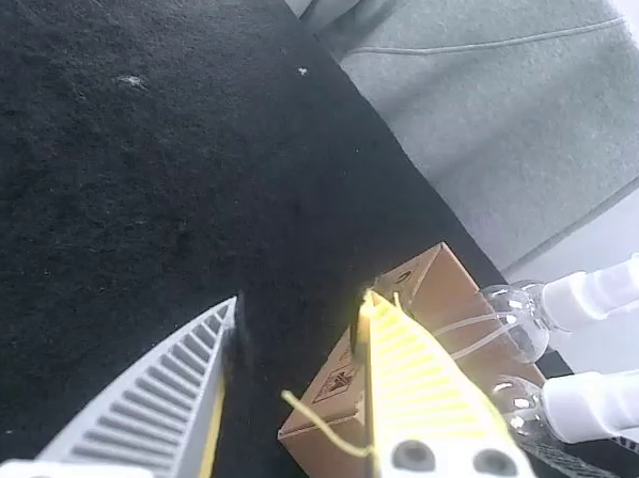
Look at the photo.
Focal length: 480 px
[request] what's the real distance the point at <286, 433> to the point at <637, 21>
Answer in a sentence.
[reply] A straight line from the point at <286, 433> to the point at <637, 21> would be 23.1 in long.
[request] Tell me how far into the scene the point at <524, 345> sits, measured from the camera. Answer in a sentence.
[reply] In camera coordinates, the point at <524, 345> has a depth of 9.3 in.
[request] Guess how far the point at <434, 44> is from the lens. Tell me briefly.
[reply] The camera depth at the point at <434, 44> is 22.6 in.
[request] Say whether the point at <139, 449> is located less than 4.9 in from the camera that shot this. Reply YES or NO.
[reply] YES.
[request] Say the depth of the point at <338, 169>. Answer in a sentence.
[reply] The range from the camera to the point at <338, 169> is 14.1 in.
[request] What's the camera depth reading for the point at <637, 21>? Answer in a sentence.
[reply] The distance from the camera to the point at <637, 21> is 21.4 in.
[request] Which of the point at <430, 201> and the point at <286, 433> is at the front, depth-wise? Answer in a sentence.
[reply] Comparing the point at <430, 201> and the point at <286, 433>, the smaller distance from the camera belongs to the point at <286, 433>.
